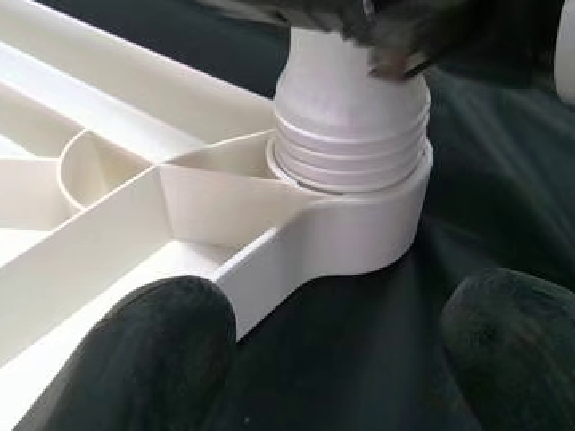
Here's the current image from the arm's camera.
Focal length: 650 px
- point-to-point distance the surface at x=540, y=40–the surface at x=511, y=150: 134 mm
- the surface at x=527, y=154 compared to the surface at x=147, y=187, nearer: the surface at x=147, y=187
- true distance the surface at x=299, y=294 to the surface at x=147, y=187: 56 mm
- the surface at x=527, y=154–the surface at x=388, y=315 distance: 107 mm
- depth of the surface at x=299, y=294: 200 mm
